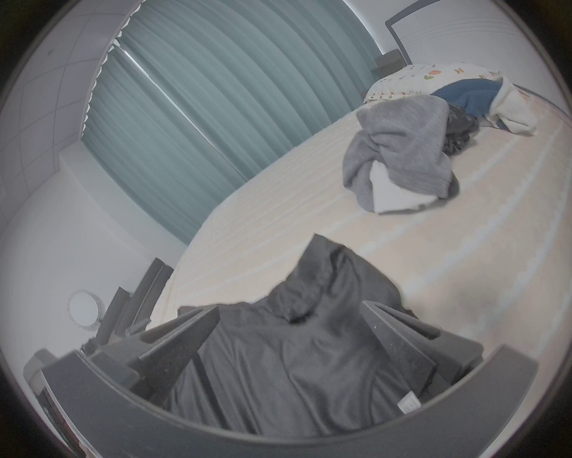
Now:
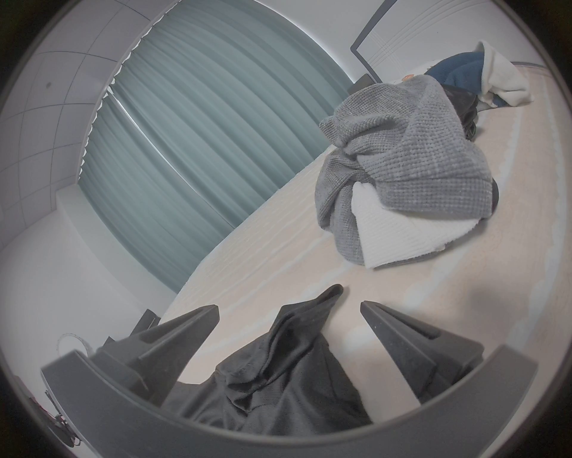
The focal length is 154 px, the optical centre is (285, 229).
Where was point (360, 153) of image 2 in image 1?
[382, 145]
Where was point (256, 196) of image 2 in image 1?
[268, 149]
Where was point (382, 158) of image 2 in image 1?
[393, 156]
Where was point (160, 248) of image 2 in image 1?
[170, 199]
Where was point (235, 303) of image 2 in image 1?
[273, 237]
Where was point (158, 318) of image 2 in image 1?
[167, 266]
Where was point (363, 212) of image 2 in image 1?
[377, 181]
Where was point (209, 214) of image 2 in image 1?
[222, 166]
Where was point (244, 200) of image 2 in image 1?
[257, 153]
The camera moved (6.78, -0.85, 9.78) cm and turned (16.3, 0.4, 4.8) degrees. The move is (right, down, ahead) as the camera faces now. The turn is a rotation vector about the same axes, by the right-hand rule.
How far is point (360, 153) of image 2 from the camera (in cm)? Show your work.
In image 1: (382, 145)
Lens distortion: too large to triangulate
Estimated depth ≈ 13.2 cm
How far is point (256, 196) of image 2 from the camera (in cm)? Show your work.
In image 1: (268, 149)
Lens distortion: small
With the camera's turn undone = (268, 149) rotated by (-16.3, -0.4, -4.8) degrees = (264, 200)
Shift in x = 264 - 256 = 8 px, too small to triangulate
Estimated depth ≈ 135.7 cm
